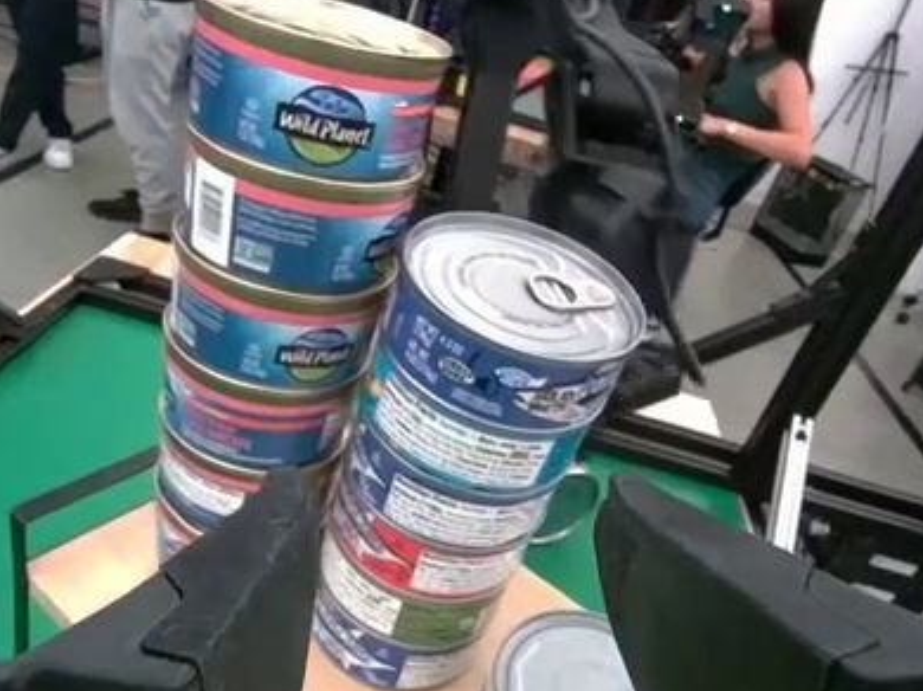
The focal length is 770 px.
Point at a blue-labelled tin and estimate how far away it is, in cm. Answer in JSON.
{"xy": [514, 323], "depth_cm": 24.4}
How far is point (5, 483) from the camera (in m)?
0.580
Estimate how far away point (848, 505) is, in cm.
79.2
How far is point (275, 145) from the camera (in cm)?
23.6
